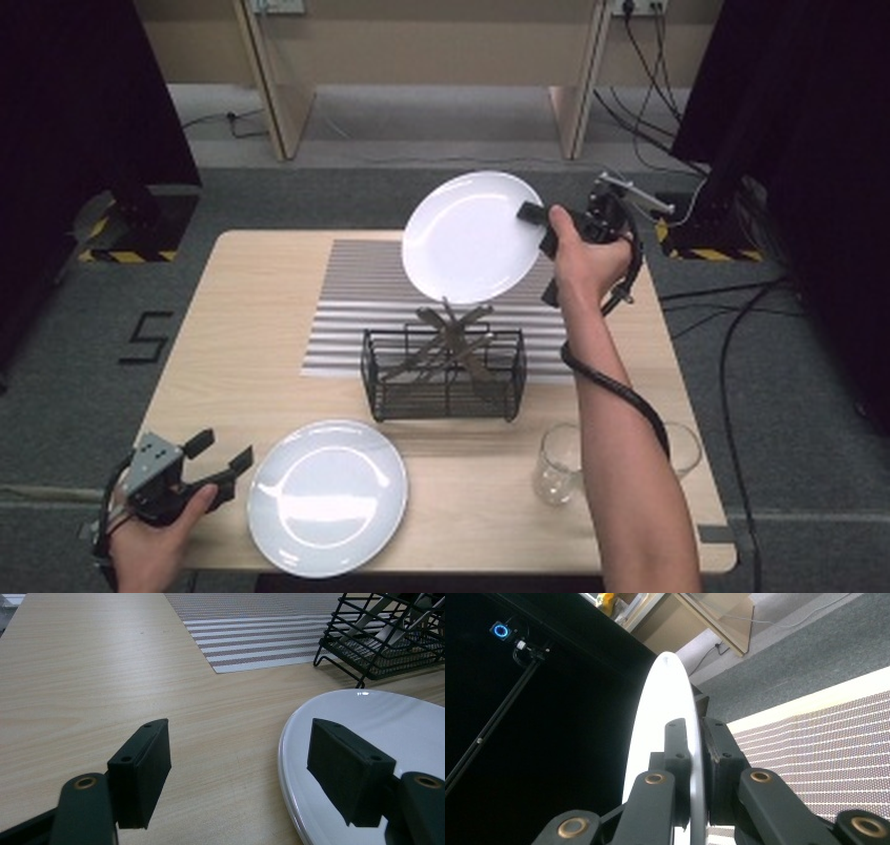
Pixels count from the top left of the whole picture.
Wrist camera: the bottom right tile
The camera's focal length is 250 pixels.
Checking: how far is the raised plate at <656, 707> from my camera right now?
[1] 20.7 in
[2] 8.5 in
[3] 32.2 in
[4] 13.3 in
2

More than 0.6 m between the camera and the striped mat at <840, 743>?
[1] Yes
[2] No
2

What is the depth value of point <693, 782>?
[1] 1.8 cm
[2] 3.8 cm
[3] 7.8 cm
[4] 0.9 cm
3

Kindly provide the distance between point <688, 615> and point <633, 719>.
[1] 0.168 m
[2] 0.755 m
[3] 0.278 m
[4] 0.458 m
2

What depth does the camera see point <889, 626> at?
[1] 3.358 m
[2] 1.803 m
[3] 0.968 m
3

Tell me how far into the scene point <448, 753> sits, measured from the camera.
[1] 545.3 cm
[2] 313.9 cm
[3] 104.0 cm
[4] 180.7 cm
3

